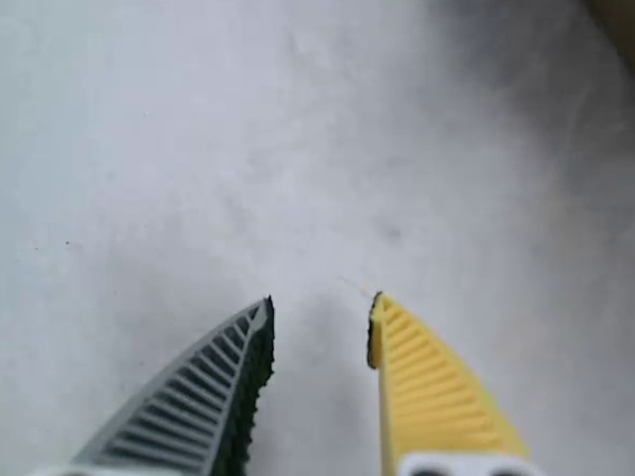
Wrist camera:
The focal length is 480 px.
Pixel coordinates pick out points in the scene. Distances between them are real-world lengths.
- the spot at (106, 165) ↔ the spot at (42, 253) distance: 5.7 cm.
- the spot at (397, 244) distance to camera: 18.2 cm.
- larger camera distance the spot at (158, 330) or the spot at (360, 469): The spot at (158, 330).
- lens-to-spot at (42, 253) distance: 24.8 cm.
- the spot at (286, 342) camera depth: 19.2 cm.
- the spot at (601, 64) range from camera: 17.1 cm.
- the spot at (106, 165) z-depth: 24.6 cm.
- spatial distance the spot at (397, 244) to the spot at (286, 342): 5.9 cm.
